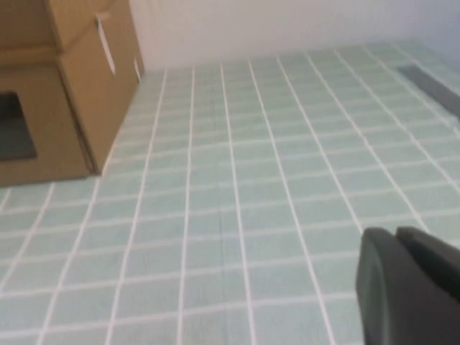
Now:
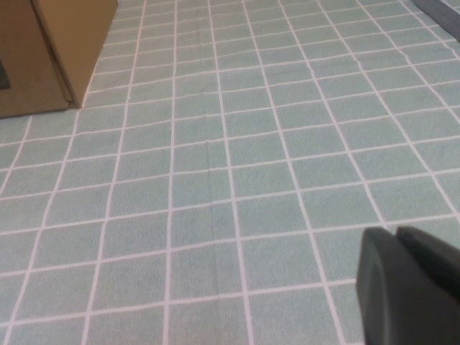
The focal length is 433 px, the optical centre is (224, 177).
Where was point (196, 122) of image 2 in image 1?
[210, 190]
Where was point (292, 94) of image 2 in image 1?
[301, 166]
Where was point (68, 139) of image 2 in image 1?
[88, 204]
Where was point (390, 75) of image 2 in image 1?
[395, 150]
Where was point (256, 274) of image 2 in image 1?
out of view
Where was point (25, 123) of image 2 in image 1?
[48, 189]
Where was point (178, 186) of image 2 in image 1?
[191, 252]
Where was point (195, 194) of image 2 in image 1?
[207, 260]
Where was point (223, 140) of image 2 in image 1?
[235, 208]
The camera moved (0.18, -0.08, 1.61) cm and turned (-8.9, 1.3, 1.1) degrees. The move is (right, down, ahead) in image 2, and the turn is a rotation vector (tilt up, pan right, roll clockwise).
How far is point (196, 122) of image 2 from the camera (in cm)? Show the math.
Match in image 1: (210, 190)
Lens distortion: small
Corrected for the turn = (210, 190) rotated by (8.9, -1.3, -1.1) degrees = (200, 123)
Parallax in x = 200 - 196 = 4 px, too small to triangulate
Estimated depth: about 40.3 cm
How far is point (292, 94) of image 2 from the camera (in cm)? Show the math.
Match in image 1: (301, 166)
Lens distortion: small
Corrected for the turn = (301, 166) rotated by (8.9, -1.3, -1.1) degrees = (291, 97)
Parallax in y = 97 - 94 = 3 px, too small to triangulate
Estimated depth: about 42.0 cm
